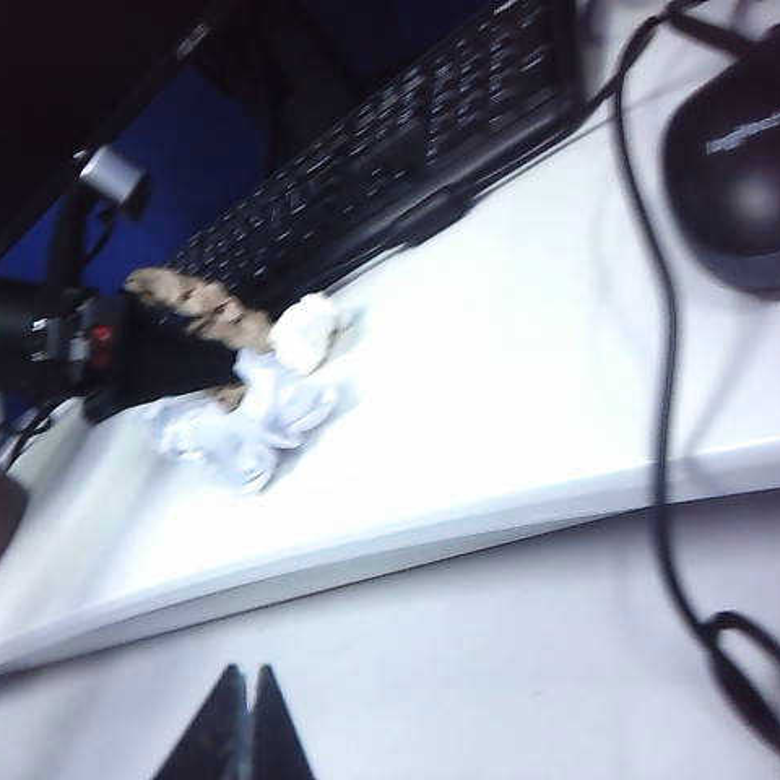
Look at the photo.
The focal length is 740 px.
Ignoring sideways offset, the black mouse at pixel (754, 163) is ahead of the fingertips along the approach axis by 12.6 centimetres.
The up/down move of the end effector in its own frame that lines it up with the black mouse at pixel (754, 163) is 3.3 centimetres up.
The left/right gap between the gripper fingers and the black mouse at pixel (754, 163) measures 11.5 centimetres right.
